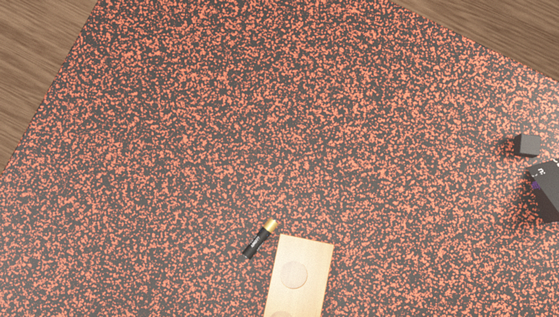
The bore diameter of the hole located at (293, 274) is 2.6 centimetres.
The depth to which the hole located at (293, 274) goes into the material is 1.0 centimetres.
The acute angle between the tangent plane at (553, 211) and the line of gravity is 0 degrees.
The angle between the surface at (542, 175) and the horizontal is 41 degrees.
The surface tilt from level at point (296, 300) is 0 degrees.
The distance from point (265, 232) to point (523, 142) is 26.2 centimetres.
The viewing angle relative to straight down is 7 degrees.
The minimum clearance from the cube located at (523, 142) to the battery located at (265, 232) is 24.2 centimetres.
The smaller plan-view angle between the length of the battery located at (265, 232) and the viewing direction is 37 degrees.
